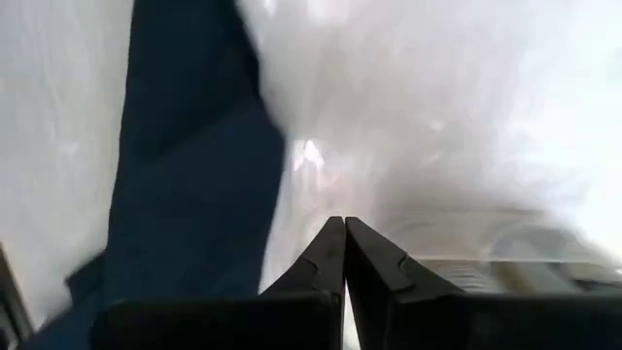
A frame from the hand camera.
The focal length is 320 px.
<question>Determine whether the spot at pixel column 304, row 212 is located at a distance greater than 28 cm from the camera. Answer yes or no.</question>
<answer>no</answer>
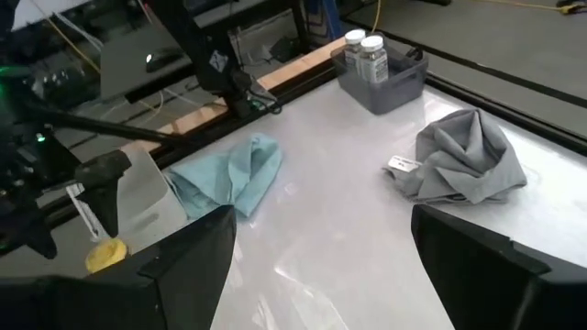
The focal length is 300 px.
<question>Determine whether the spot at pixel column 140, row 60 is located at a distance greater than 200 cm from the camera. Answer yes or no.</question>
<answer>no</answer>
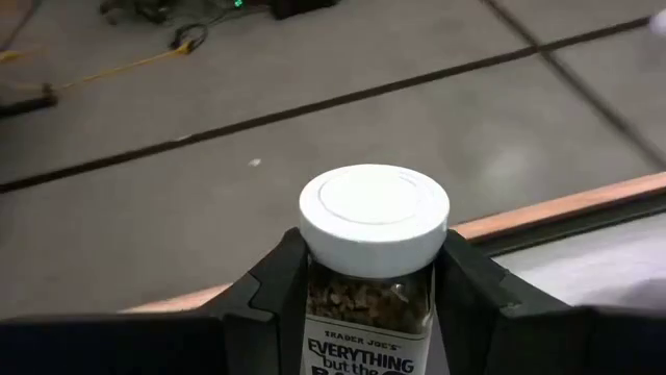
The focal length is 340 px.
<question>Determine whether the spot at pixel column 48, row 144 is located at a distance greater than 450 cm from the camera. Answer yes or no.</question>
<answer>no</answer>
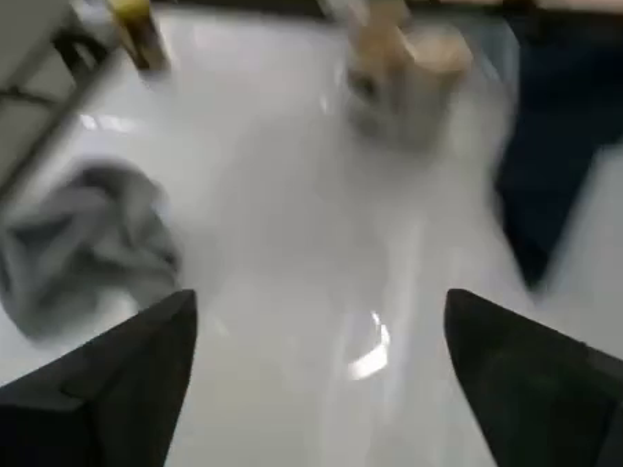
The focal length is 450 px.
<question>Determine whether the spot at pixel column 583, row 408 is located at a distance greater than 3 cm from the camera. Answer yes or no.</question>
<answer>yes</answer>
